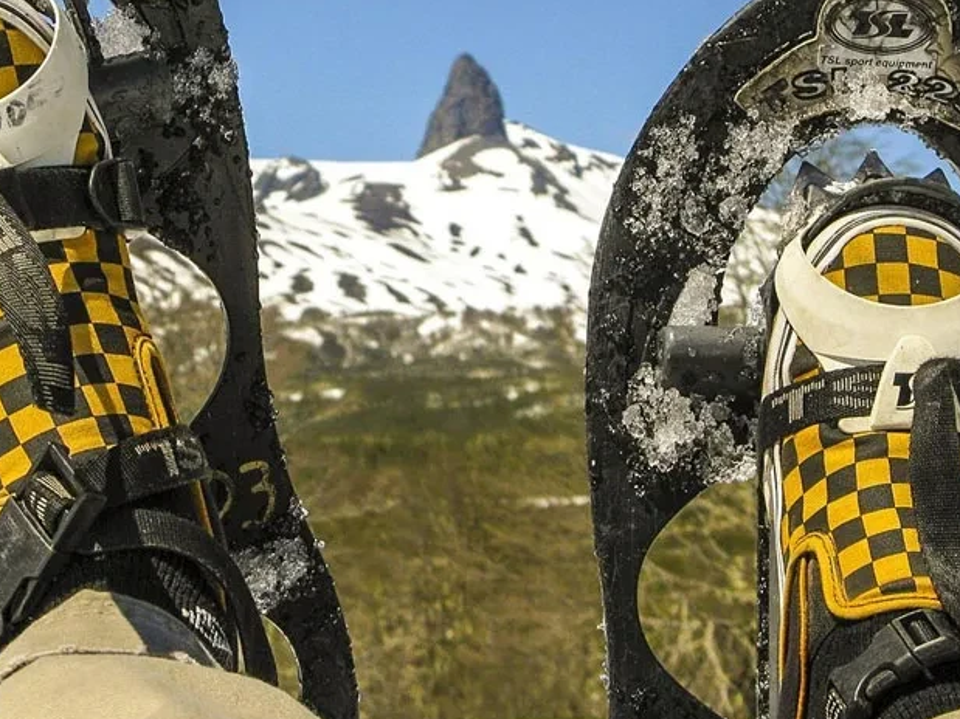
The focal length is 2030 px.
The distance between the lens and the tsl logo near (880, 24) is 83cm.
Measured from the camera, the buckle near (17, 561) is 63cm away.
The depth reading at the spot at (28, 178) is 70cm.
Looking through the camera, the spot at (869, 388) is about 80cm away.
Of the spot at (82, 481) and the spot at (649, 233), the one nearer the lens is the spot at (82, 481).
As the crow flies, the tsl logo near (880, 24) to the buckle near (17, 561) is 42cm.
